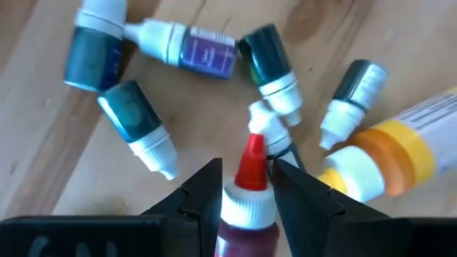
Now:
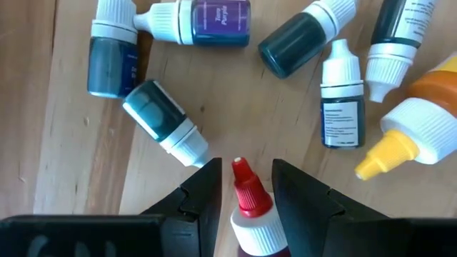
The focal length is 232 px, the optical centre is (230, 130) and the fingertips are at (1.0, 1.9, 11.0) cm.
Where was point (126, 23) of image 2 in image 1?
[119, 21]
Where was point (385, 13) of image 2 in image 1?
[348, 79]
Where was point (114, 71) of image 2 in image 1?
[97, 64]
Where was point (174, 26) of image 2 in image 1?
[163, 47]
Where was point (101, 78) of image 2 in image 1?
[80, 69]
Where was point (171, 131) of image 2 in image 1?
[144, 135]
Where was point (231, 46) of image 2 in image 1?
[212, 76]
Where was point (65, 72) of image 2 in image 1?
[36, 50]
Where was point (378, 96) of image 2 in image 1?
[326, 143]
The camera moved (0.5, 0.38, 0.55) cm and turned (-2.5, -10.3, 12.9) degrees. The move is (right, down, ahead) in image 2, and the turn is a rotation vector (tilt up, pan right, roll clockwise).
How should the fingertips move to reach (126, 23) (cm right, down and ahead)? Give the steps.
Match in image 1: (119, 21)
Lens distortion: small
With the camera's turn undone = (119, 21) rotated by (2.5, 10.3, -12.9) degrees = (144, 39)
Shift in x = 144 - 126 = 18 px
Pixels from centre = 144 - 230 = -86 px
Depth = (focal length * move right - pixels from centre * move ahead) / shift = (232 * 0.5 - (-86) * 0.55) / 18 = (116 - (-47.3)) / 18 = 163.3 / 18 = 9.1 cm
Right of the camera = (x - centre x) * depth / focal length = (126 - 230) * 9.1 / 232 = -4.1 cm
Down from the camera = (y - centre y) * depth / focal length = (23 - 130) * 9.1 / 232 = -4.2 cm
From the fingertips = (right, down, depth) - fingertips = (-4.1, -4.2, 9.1) - (1.0, 1.9, 11.0) = (-5.1, -6.1, -1.9) cm
Would closing now pinch that exact spot? no
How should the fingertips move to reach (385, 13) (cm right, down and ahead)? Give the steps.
Match in image 1: (348, 79)
Lens distortion: small
With the camera's turn undone = (348, 79) rotated by (2.5, 10.3, -12.9) degrees = (390, 28)
Shift in y = 28 - 13 = 15 px
Pixels from centre = 28 - 130 = -102 px
Depth = (focal length * move down - pixels from centre * move ahead) / shift = (232 * 0.38 - (-102) * 0.55) / 15 = (88.16 - (-56.1)) / 15 = 144.26 / 15 = 9.6 cm
Right of the camera = (x - centre x) * depth / focal length = (385 - 230) * 9.6 / 232 = 6.4 cm
Down from the camera = (y - centre y) * depth / focal length = (13 - 130) * 9.6 / 232 = -4.8 cm
From the fingertips = (right, down, depth) - fingertips = (6.4, -4.8, 9.6) - (1.0, 1.9, 11.0) = (5.4, -6.7, -1.4) cm
Would closing now pinch that exact spot? no
